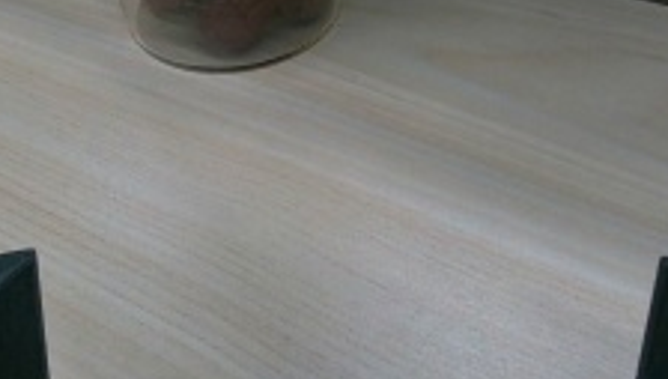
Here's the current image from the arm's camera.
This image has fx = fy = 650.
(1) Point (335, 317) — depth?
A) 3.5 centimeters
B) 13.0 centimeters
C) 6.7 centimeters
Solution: B
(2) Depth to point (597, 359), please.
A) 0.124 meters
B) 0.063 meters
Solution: A
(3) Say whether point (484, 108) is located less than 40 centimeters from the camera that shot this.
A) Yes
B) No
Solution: A
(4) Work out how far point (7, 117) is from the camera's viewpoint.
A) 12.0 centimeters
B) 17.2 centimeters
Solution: B
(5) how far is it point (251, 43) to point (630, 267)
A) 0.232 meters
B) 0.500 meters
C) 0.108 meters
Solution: C
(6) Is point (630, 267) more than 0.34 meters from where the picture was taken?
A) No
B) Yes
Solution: A
